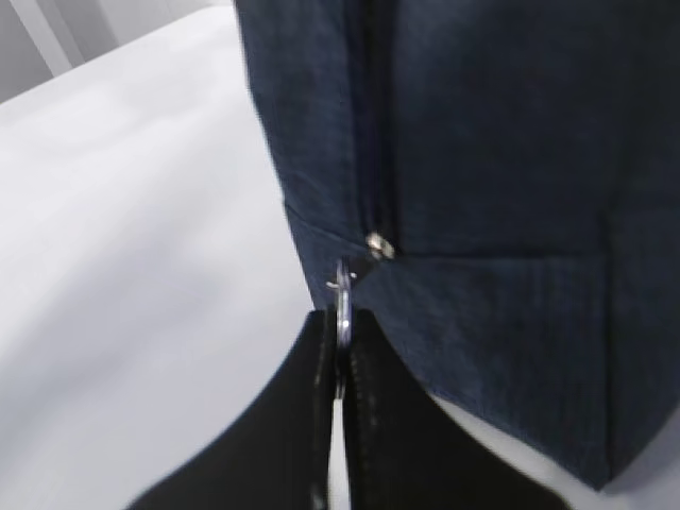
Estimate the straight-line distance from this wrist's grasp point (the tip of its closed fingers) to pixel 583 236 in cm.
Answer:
6.3

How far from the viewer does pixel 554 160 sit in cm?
11.5

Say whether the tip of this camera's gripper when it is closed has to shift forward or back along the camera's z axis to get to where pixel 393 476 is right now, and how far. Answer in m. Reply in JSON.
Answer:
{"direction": "back", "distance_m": 0.060}

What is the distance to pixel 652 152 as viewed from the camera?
0.108 metres

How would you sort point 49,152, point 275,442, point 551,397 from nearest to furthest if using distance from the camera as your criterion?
point 275,442, point 551,397, point 49,152

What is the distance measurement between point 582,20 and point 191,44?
681 millimetres

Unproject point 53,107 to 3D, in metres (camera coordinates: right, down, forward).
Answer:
(-0.339, -0.150, 0.616)

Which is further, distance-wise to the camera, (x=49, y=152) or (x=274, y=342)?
(x=49, y=152)

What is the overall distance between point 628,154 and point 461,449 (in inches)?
2.94

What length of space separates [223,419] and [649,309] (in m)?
0.165

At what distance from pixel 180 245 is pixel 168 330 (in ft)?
0.240

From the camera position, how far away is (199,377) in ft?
0.789

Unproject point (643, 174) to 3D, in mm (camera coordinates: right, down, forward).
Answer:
(63, -13, 111)

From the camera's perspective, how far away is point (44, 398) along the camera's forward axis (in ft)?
0.830

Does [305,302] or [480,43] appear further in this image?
[305,302]

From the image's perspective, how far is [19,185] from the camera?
1.507ft

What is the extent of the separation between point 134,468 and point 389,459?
7.20 inches

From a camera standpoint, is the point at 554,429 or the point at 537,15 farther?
the point at 554,429

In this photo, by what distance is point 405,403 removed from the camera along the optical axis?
0.080m

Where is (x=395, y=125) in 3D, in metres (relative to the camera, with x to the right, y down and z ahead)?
(0.013, -0.027, 0.127)

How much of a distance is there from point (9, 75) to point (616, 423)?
1262mm

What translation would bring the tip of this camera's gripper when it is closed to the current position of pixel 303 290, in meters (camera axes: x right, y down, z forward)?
(-0.019, 0.003, 0.148)

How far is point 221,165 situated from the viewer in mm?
401

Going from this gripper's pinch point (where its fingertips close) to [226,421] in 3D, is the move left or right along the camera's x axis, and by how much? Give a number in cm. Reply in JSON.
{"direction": "left", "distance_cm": 4.7}

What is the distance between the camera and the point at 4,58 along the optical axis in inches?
41.86

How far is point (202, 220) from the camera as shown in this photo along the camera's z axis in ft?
1.133

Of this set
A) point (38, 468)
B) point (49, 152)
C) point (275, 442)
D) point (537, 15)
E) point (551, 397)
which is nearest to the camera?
point (275, 442)
